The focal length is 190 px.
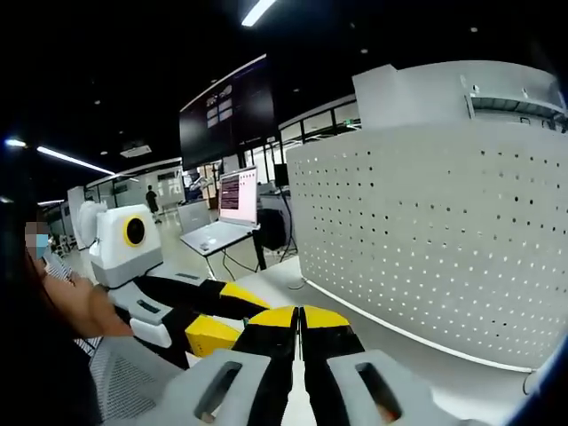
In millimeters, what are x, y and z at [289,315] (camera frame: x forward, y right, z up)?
(88, -3, -51)

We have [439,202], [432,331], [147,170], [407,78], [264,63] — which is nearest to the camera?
[439,202]

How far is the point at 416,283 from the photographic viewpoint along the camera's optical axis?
0.246 metres

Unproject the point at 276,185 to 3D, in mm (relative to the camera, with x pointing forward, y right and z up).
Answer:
(3003, -300, 525)

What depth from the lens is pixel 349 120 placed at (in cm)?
347.5

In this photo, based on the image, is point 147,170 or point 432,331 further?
point 147,170

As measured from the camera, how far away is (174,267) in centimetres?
15.7

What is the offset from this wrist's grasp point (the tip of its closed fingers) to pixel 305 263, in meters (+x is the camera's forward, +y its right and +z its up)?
(0.380, 0.018, -0.068)

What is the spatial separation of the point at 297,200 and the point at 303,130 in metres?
4.583

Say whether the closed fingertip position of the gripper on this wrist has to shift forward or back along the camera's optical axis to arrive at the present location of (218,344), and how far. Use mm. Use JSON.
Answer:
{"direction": "back", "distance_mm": 39}

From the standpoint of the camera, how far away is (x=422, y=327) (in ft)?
0.779

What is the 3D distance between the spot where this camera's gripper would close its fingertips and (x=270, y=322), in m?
0.053

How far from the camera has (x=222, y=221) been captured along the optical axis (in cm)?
91.4

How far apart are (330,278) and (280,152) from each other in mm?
4945

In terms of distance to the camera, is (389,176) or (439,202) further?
(389,176)

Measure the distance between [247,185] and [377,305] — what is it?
2.100 ft

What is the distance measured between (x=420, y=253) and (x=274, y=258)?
8.197 ft

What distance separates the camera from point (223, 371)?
0.143 feet

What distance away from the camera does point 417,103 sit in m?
1.797

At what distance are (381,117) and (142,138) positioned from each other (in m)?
5.039

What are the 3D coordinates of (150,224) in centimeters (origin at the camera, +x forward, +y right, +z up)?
(13.9, -13.6, -0.5)

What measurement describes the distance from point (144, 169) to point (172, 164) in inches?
36.94

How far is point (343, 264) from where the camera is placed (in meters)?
0.383

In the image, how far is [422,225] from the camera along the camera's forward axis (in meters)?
0.224

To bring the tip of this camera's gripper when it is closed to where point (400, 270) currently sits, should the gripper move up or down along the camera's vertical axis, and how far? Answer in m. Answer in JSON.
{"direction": "down", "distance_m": 0.031}

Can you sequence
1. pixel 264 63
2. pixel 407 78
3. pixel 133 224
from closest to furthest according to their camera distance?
pixel 133 224, pixel 264 63, pixel 407 78

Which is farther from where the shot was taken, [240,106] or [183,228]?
[183,228]
